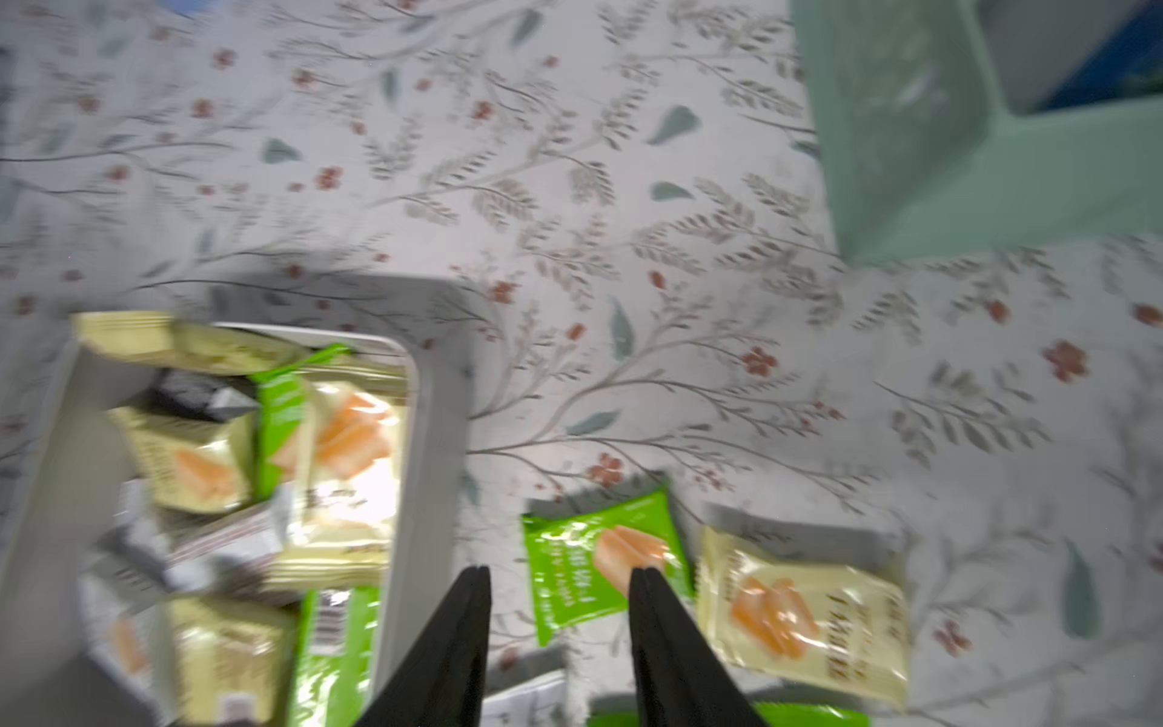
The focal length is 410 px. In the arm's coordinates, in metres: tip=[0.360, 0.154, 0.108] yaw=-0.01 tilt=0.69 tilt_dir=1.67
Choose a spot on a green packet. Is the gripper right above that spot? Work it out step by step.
Green packet: pixel (592, 566)
Spot straight below the gripper: (584, 522)
Offset right in the picture ≈ 0.004 m
Offset up in the picture ≈ -0.018 m
Picture right, in the arm's axes = (cos(yaw), sin(yaw)) = (cos(-0.01), sin(-0.01)) = (1.000, -0.010)
Picture up, in the arm's axes = (-sin(yaw), cos(yaw)) = (0.010, 1.000)
Move = offset right × picture right + offset up × picture up = 0.004 × (1.000, -0.010) + (-0.018) × (0.010, 1.000) = (0.004, -0.018) m
New position = tip + move = (0.360, 0.154) + (0.004, -0.018) = (0.364, 0.136) m
Distance to move = √(0.004² + (-0.018)²) = 0.018 m
Lined up (within 0.02 m)? 0.018 < 0.02, so yes
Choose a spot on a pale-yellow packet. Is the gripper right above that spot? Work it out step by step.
Pale-yellow packet: pixel (805, 609)
Spot straight below the gripper: (584, 522)
Offset right in the picture ≈ 0.093 m
Offset up in the picture ≈ -0.029 m
Picture right, in the arm's axes = (cos(yaw), sin(yaw)) = (cos(-0.01), sin(-0.01)) = (1.000, -0.010)
Picture up, in the arm's axes = (-sin(yaw), cos(yaw)) = (0.010, 1.000)
Move = offset right × picture right + offset up × picture up = 0.093 × (1.000, -0.010) + (-0.029) × (0.010, 1.000) = (0.093, -0.030) m
New position = tip + move = (0.360, 0.154) + (0.093, -0.030) = (0.453, 0.124) m
Distance to move = √(0.093² + (-0.030)²) = 0.098 m
Lined up (within 0.02 m)? 0.098 ≥ 0.02, so no
